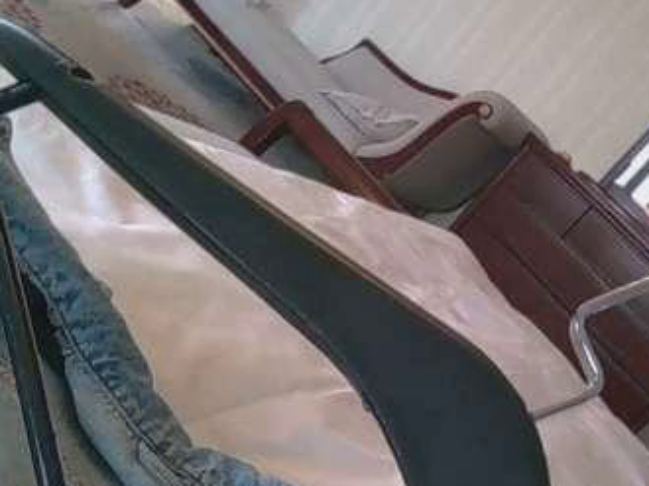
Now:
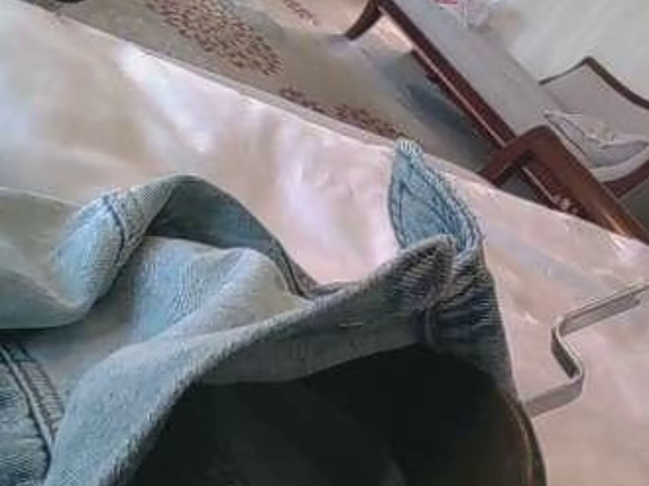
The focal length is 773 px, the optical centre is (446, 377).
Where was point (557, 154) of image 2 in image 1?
[309, 125]
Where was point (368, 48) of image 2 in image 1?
[144, 17]
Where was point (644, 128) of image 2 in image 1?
[415, 109]
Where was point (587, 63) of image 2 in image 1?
[365, 45]
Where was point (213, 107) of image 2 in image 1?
out of view
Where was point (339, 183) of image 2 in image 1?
[51, 131]
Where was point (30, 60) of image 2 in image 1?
out of view
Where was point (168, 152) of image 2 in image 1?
out of view
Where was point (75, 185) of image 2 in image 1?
out of view
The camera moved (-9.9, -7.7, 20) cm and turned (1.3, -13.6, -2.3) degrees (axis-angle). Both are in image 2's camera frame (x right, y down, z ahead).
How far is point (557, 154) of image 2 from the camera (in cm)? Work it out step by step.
Match in image 1: (309, 125)
Lens distortion: small
Corrected for the turn = (309, 125) rotated by (-1.3, 13.6, 2.3) degrees = (504, 146)
Parallax in x = 504 - 557 = -53 px
Pixels from centre = 504 - 446 = 58 px
Depth = (focal length · move right - pixels from centre · move ahead) / parallax = (773 · (-9.9) - 58 · 20) / (-53) = (-7652.7 - 1160) / (-53) = -8812.7 / (-53) = 166.3 cm
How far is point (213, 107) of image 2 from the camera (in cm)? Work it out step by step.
Match in image 1: out of view, so can't triangulate
Estimated depth ≈ 52.4 cm
